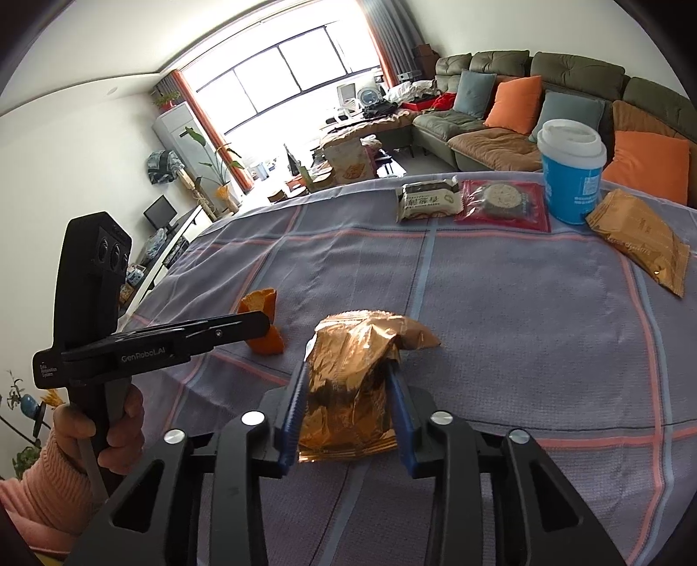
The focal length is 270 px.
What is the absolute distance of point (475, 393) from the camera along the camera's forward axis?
0.368 feet

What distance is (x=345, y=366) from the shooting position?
0.358 ft

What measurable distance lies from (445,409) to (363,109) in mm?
2975

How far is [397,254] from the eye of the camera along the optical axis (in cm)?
19.9

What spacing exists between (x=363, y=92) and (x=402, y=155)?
1.930 meters

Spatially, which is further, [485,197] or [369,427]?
[485,197]

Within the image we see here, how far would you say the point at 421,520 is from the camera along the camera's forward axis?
0.268 ft

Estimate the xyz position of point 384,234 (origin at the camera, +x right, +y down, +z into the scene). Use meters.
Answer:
(0.034, -0.055, 0.221)

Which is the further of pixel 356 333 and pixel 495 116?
pixel 495 116

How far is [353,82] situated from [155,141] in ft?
9.067

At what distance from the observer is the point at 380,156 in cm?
118.2

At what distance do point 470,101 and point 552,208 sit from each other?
1.923 meters

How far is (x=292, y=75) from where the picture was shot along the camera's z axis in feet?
11.004

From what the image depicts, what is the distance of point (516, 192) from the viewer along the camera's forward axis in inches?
7.12

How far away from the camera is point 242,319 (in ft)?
0.552

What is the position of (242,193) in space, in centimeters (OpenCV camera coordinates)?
(-138.6, -145.7, 327.4)

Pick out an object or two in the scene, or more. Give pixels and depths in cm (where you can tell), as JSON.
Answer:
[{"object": "crumpled gold snack wrapper", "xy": [353, 383], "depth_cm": 10.4}, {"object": "white snack packet", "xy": [429, 200], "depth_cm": 21.4}, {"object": "red biscuit packet", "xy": [501, 205], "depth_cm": 18.1}, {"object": "blue paper cup", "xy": [571, 174]}, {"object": "flat gold sachet", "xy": [641, 240]}]

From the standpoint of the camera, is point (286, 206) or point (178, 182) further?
point (178, 182)
